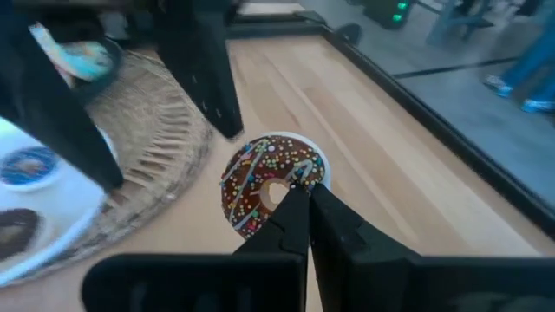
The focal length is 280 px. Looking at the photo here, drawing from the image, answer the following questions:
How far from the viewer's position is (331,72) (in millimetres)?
521

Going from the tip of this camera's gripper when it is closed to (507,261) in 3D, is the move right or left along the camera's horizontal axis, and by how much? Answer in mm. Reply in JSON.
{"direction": "right", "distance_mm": 20}

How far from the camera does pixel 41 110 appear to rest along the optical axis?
9.1 centimetres

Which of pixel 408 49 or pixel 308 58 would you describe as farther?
pixel 408 49

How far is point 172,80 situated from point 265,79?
0.149m

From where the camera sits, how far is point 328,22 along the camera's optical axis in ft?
2.100

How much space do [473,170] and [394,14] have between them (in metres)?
3.491

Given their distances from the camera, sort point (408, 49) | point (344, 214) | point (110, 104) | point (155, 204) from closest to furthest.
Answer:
point (344, 214)
point (155, 204)
point (110, 104)
point (408, 49)

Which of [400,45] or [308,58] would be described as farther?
[400,45]

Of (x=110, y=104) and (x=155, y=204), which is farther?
(x=110, y=104)

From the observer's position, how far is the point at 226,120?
0.429 ft

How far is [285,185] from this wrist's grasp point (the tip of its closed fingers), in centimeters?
1.0

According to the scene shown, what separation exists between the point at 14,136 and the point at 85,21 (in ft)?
0.821

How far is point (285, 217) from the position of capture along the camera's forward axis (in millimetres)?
77

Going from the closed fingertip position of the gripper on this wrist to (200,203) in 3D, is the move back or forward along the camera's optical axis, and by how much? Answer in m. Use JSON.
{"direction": "forward", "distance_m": 0.182}

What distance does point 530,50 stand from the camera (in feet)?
7.709

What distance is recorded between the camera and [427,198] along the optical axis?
0.333 meters

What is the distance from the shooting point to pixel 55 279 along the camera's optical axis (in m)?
0.223

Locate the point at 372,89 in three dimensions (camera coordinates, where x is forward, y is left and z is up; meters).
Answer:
(0.494, -0.168, 0.116)

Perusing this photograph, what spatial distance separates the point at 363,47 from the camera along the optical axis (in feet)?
9.353

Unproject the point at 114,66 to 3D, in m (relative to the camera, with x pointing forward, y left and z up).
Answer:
(0.398, 0.231, 0.127)

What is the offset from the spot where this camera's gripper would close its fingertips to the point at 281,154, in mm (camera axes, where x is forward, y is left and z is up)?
(4, 9, 19)

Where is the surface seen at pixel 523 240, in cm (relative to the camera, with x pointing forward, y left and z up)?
(30.7, -27.2, -9.4)

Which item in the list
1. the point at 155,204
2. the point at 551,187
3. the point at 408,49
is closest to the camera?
the point at 155,204

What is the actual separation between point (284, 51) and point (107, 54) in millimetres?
305

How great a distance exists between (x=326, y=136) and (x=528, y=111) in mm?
2893

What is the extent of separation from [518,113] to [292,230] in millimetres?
3049
